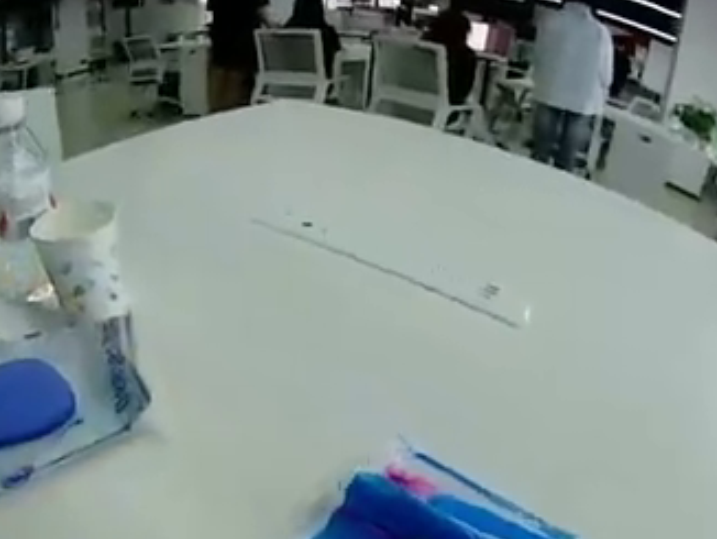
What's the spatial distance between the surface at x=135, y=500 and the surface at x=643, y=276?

Taking depth into account, the surface at x=135, y=500 and the surface at x=643, y=276 are 0.578 metres apart.

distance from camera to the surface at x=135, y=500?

Along the camera's viewing axis, the surface at x=135, y=500 is 0.198 metres out.

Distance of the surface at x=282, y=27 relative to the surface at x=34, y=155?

As the crow flies, the surface at x=34, y=155 to the surface at x=282, y=27 is 2.829 metres.

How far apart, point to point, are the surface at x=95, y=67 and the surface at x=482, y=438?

The vector from the surface at x=95, y=67 to the surface at x=482, y=438 has a length of 6.352 metres.

